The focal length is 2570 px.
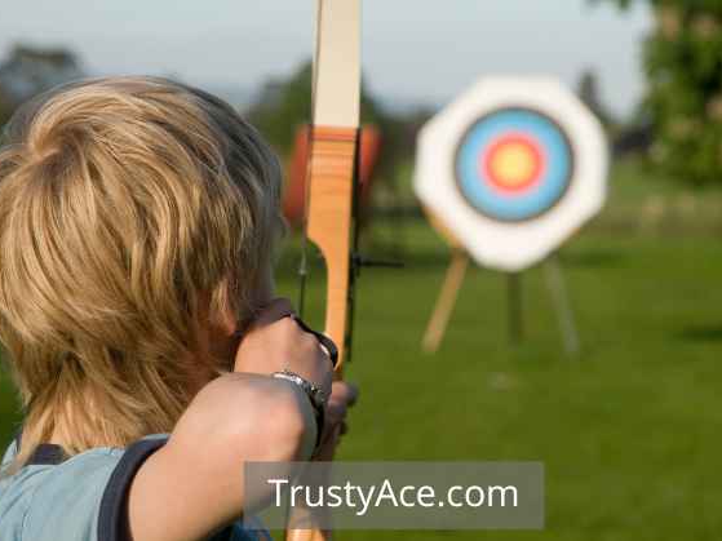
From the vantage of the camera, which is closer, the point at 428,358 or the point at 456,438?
the point at 456,438

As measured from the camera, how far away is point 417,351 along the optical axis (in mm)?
14146

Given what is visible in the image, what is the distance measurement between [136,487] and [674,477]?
263 inches

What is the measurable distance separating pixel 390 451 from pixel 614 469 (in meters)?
0.77

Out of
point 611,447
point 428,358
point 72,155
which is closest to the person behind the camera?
point 72,155

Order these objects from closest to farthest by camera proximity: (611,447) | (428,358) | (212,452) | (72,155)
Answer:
(212,452) → (72,155) → (611,447) → (428,358)

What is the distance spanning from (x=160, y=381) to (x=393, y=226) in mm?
42559

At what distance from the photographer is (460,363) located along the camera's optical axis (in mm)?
13182

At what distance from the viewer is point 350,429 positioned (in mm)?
9400

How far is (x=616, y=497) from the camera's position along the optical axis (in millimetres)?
7530

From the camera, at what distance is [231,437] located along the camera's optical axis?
145cm

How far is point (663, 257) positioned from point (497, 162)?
69.7ft

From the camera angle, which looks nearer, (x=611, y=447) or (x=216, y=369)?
(x=216, y=369)

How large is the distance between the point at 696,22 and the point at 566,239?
20.7 m

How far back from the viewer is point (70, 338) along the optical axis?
1.81m

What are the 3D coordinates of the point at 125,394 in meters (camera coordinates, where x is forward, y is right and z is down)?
(1.85, -0.17, 0.09)

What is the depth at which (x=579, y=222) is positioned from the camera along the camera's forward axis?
43.7ft

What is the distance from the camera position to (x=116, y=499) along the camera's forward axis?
5.03ft

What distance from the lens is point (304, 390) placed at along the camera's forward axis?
1.59 meters

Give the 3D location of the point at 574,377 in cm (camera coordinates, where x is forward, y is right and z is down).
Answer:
(1225, 102, 51)

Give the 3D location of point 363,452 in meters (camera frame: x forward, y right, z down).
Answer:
(8.58, 0.01, 0.61)

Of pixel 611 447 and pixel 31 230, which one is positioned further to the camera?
pixel 611 447

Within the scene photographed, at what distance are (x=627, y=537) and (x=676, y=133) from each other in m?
26.8
